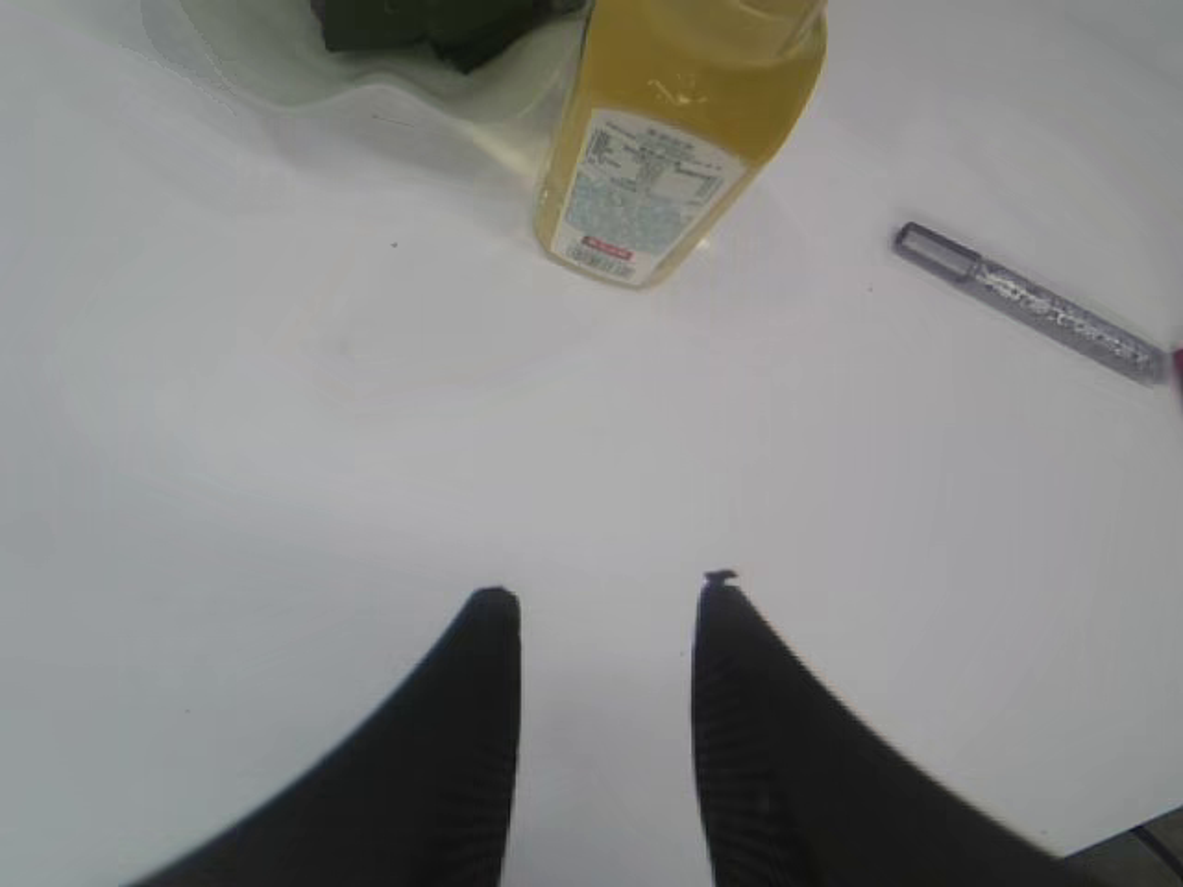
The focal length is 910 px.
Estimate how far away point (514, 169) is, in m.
0.350
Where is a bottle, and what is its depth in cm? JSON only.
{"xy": [692, 91], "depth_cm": 22.0}
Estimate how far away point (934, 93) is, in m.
0.389
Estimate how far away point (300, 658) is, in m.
0.312
